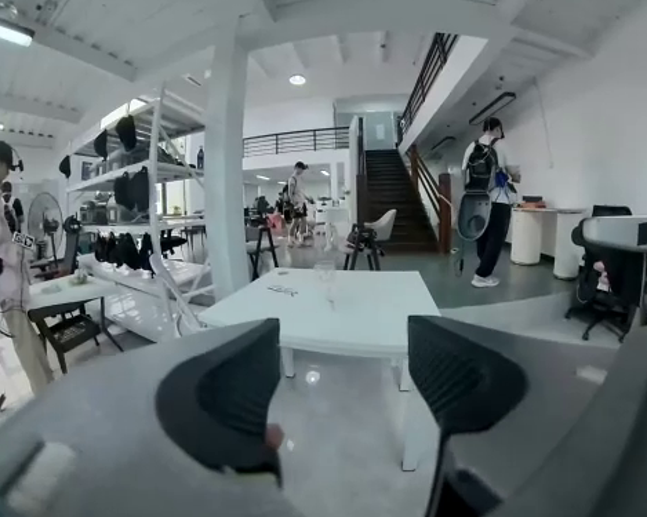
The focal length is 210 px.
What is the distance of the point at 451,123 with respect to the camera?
3.225 metres

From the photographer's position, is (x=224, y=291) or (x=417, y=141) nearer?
(x=224, y=291)

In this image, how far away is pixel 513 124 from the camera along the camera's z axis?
1.916 meters

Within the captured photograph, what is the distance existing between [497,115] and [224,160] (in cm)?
401.6

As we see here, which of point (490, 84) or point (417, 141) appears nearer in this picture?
point (490, 84)

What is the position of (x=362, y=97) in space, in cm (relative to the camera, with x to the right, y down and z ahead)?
(130.9, -562.9, 580.8)

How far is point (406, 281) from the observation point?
2.992 feet

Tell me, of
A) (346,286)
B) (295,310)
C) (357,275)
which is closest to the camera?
(295,310)

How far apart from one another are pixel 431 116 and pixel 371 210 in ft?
7.334

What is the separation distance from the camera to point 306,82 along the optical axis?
5.582m

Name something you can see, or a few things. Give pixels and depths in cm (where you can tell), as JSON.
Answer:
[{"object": "shelving", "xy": [155, 168], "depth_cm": 103.8}, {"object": "cap", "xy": [0, 149]}, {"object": "stairs", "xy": [385, 200], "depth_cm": 440.8}]

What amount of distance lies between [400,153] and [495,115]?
3550mm

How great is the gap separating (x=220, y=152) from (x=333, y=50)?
21.379 ft

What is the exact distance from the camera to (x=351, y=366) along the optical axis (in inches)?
55.70

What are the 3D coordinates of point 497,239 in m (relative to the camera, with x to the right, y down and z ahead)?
(1.630, -0.116, 1.587)

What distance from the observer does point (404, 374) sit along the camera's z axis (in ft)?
3.714

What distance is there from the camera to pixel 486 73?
1560 millimetres

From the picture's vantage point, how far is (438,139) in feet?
13.560
